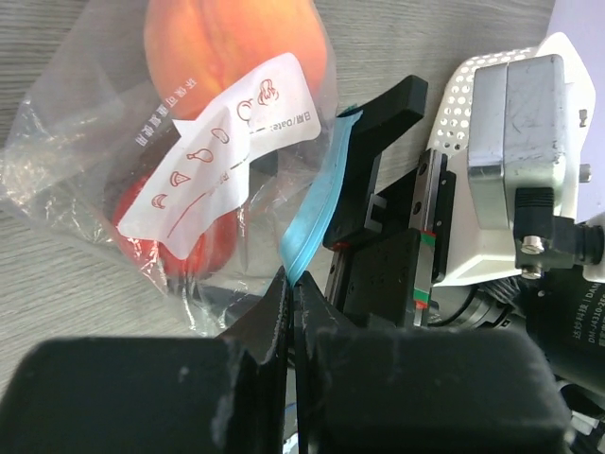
| distance camera to pixel (x=135, y=132) | 192 millimeters |
| lens-to-pixel (x=428, y=42) distance | 344 millimeters |
| pixel (x=313, y=237) camera distance | 125 millimeters |
| pixel (x=384, y=214) depth estimate | 191 millimeters |
| point-to-point distance pixel (x=135, y=132)–pixel (x=170, y=219) | 60 millimeters |
